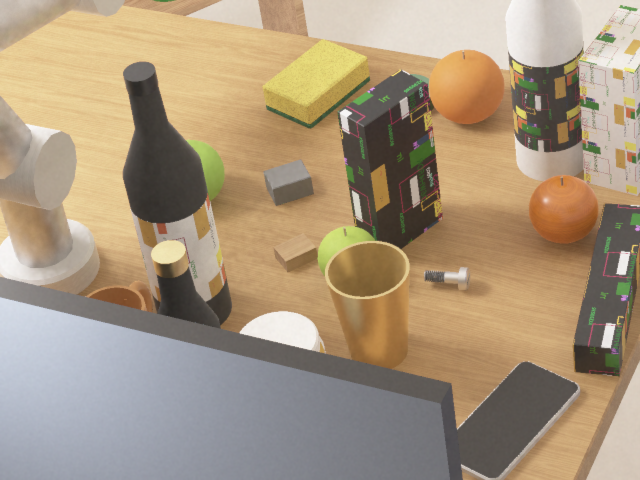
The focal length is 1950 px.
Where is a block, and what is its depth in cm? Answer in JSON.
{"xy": [295, 252], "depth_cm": 199.4}
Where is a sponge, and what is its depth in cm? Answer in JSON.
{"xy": [316, 83], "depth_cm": 217.1}
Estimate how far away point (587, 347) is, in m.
1.813
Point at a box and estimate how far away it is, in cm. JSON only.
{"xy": [612, 104], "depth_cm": 195.1}
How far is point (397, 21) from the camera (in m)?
3.664
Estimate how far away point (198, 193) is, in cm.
184.5
